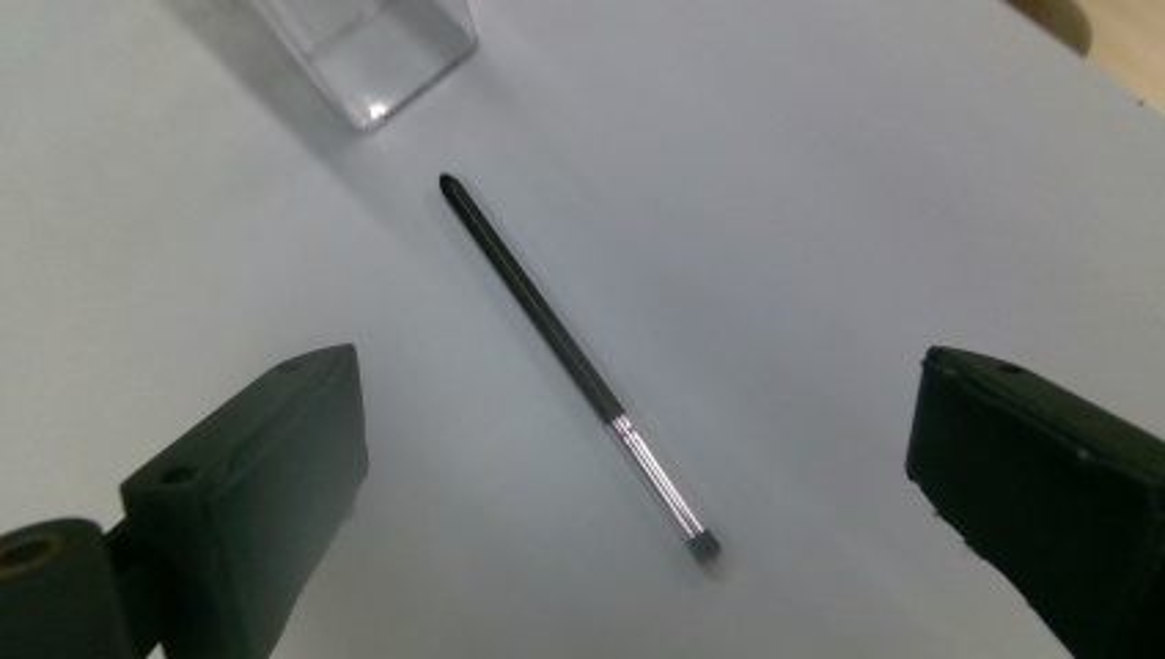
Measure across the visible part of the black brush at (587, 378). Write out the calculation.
Actual size ≈ 15.1 cm
Edges: (444, 173), (713, 558)
Size in the image = √((713 − 444)² + (558 − 173)²) = 470 px
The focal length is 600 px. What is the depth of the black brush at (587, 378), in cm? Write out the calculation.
Distance from the camera = focal length × actual size ÷ size in the image = 600 × 15.1 ÷ 470 = 19.3 cm
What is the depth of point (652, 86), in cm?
21.4
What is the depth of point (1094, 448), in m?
0.06
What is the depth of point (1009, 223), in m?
0.20
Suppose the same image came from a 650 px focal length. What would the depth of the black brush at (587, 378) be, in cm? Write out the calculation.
Distance from the camera = focal length × actual size ÷ size in the image = 650 × 15.1 ÷ 470 = 20.9 cm
